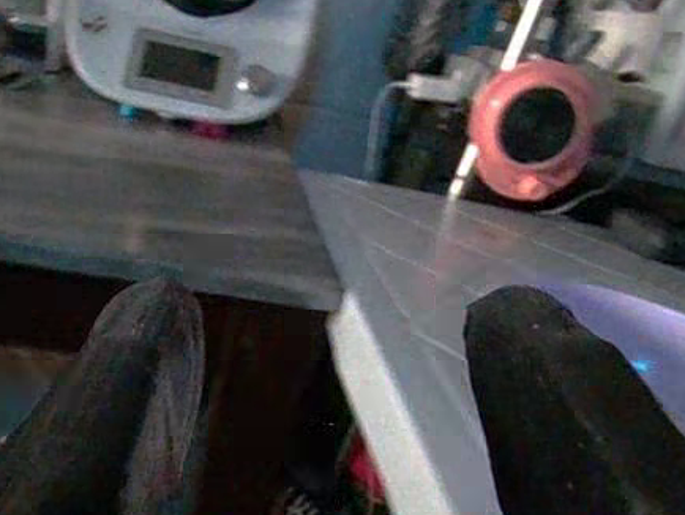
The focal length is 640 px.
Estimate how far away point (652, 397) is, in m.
0.067
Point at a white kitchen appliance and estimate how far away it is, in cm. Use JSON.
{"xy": [194, 16], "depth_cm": 72.8}
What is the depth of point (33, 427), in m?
0.064
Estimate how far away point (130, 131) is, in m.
0.661
